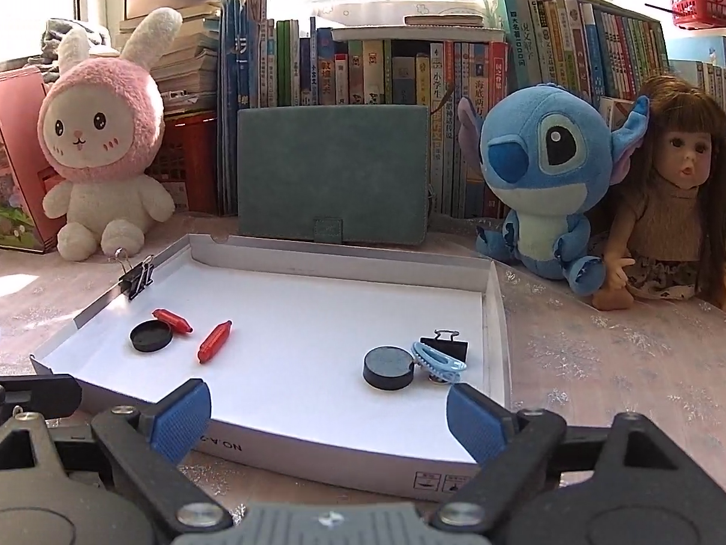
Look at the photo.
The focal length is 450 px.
**How much distance separates the camera from the white cardboard tray located at column 293, row 404? Use inches.**
10.7

**Tell me how wide the black puck located at column 390, row 368 is. Use inches.**
1.3

**What's the camera depth reading for the black puck located at column 390, row 368? Use inches.**
11.1

**depth check: the doll located at column 673, row 203 vs the hair clip located at column 443, row 368, which is farther**
doll

